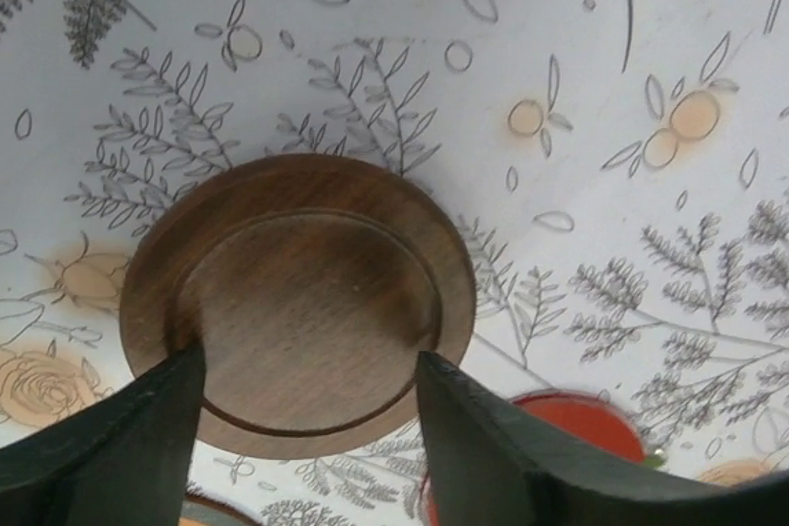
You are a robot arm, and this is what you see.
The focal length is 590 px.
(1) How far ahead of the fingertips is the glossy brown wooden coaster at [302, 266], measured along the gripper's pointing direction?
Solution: 12 mm
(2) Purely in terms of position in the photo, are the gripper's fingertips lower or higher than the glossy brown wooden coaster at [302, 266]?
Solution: lower
